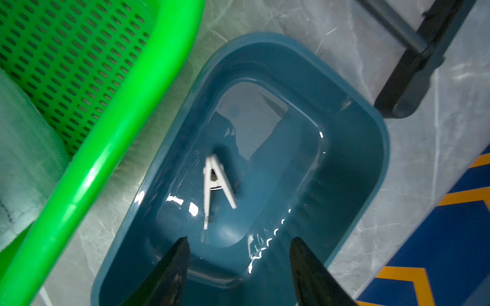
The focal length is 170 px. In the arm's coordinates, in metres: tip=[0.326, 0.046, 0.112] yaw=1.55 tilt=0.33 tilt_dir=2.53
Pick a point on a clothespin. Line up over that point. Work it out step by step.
Clothespin: pixel (214, 185)
Spot straight below the gripper: (225, 185)
Offset right in the picture ≈ -0.011 m
Offset up in the picture ≈ 0.000 m
Picture right, in the arm's axes = (cos(yaw), sin(yaw)) = (cos(1.55), sin(1.55)) = (0.021, 1.000)
Picture up, in the arm's axes = (-sin(yaw), cos(yaw)) = (-1.000, 0.021)
Move = offset right * picture right + offset up * picture up = -0.011 * (0.021, 1.000) + 0.000 * (-1.000, 0.021) = (0.000, -0.011) m
Goal = tip + move = (0.326, 0.046) + (0.000, -0.011) = (0.326, 0.035) m
Distance to move = sqrt(0.000^2 + (-0.011)^2) = 0.011 m
Lined up to begin with (within 0.02 m)? 0.011 < 0.02, so yes
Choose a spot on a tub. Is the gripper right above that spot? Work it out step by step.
Tub: pixel (366, 148)
Spot straight below the gripper: (225, 185)
Offset right in the picture ≈ 0.119 m
Offset up in the picture ≈ 0.041 m
Picture right, in the arm's axes = (cos(yaw), sin(yaw)) = (cos(1.55), sin(1.55)) = (0.021, 1.000)
Picture up, in the arm's axes = (-sin(yaw), cos(yaw)) = (-1.000, 0.021)
Move = offset right * picture right + offset up * picture up = 0.119 * (0.021, 1.000) + 0.041 * (-1.000, 0.021) = (-0.039, 0.120) m
Goal = tip + move = (0.326, 0.046) + (-0.039, 0.120) = (0.287, 0.166) m
Distance to move = sqrt((-0.039)^2 + 0.120^2) = 0.126 m
Lined up (within 0.02 m)? 0.126 >= 0.02, so no
